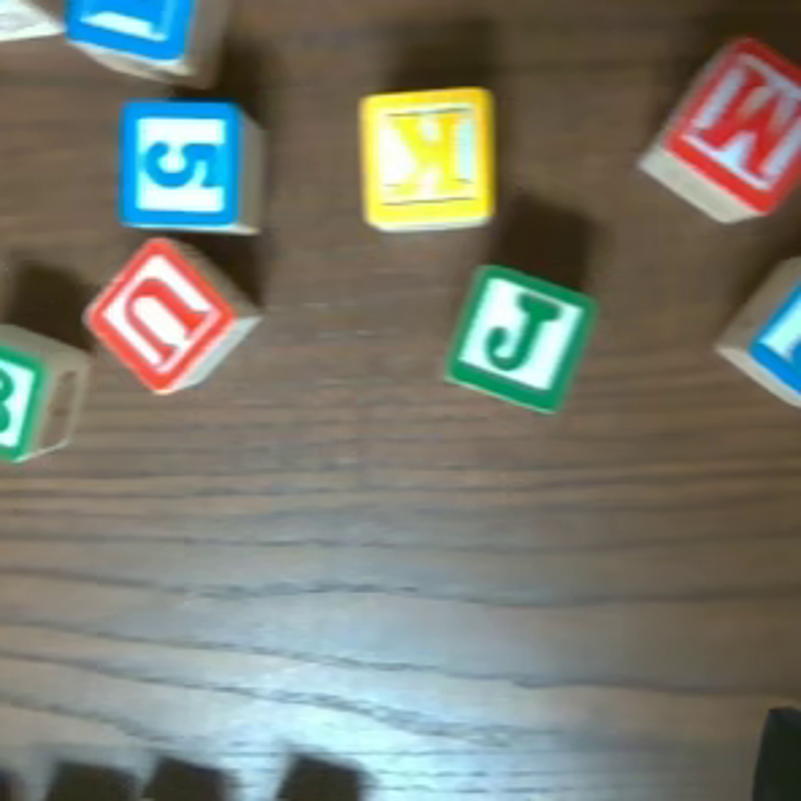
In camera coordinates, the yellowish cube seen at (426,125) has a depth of 21.1 cm.
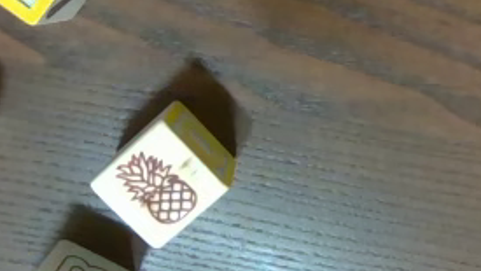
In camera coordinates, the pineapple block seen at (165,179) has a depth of 16.7 cm.
